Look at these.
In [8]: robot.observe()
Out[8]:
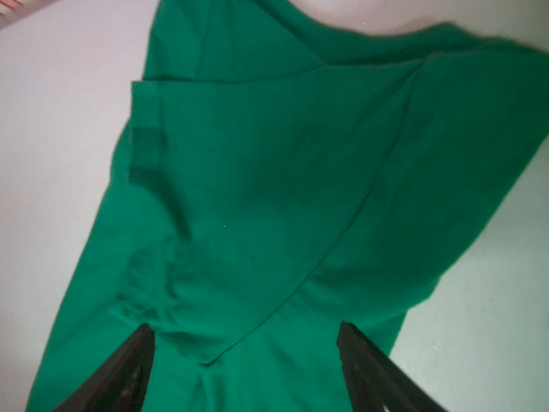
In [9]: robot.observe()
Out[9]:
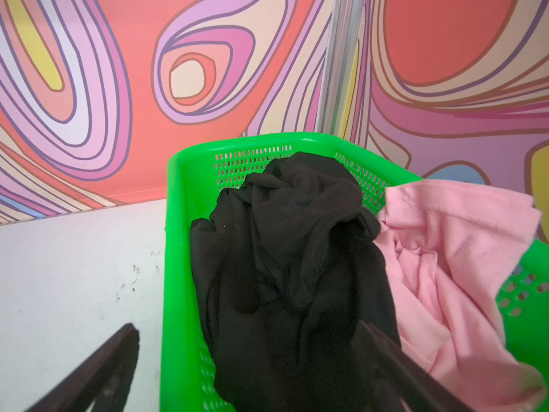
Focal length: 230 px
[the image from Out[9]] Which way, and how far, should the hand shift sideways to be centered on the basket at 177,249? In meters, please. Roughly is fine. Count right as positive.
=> -0.05
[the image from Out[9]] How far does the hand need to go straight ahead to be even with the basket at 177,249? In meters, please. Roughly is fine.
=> 0.08
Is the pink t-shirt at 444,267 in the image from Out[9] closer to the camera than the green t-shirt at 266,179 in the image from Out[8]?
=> No.
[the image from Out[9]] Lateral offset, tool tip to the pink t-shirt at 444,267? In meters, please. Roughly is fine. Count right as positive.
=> 0.18
